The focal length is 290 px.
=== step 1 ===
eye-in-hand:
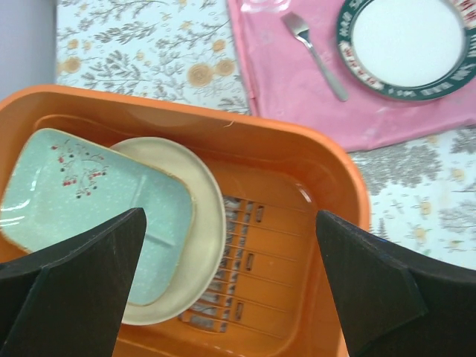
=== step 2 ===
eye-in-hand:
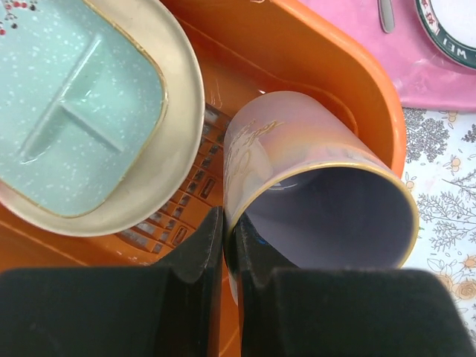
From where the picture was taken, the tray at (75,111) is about 21 cm away.
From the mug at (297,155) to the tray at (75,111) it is 17 cm.
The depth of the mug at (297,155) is 12 cm.
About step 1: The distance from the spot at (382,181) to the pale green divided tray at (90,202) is 37 cm.
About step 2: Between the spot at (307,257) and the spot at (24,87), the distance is 23 cm.
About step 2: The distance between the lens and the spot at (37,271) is 3 cm.
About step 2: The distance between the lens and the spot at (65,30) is 20 cm.
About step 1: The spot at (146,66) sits 46 cm from the camera.
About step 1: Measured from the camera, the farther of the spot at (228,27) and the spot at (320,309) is the spot at (228,27).
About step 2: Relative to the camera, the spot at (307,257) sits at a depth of 17 cm.
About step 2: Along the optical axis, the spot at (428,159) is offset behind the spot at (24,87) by 14 cm.
